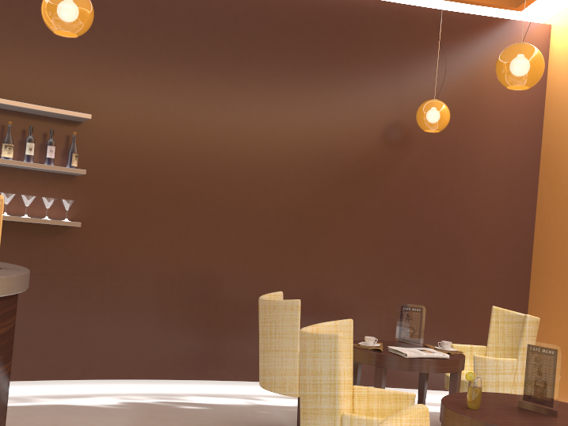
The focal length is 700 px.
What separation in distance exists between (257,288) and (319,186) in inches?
44.0

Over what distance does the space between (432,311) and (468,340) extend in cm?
46

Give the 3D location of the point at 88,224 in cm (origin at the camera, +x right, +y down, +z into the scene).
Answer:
(-163, 10, 590)

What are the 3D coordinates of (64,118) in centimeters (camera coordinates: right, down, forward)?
(-178, -77, 576)

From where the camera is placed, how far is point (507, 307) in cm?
685

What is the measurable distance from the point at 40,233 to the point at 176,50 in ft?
6.46

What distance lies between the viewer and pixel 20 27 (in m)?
5.63

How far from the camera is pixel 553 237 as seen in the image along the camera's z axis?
6508 mm

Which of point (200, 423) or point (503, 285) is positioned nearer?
point (200, 423)

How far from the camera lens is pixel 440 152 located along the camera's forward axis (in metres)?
6.83

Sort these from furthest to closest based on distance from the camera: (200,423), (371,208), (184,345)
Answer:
(371,208) > (184,345) > (200,423)

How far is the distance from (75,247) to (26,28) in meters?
1.78

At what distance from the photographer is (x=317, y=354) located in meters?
3.07

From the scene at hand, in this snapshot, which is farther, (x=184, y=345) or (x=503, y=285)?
(x=503, y=285)

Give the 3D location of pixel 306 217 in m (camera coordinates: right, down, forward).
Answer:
(0.21, 0.04, 6.57)

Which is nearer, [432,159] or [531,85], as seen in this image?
[531,85]

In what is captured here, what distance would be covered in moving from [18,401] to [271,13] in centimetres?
398

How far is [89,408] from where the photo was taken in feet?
17.6

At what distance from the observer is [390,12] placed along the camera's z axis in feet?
22.3

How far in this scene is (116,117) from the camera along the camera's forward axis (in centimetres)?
601

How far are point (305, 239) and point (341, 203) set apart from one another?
49 centimetres

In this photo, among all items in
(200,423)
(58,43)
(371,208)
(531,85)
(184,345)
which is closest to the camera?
(531,85)

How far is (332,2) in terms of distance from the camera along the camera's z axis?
21.9ft
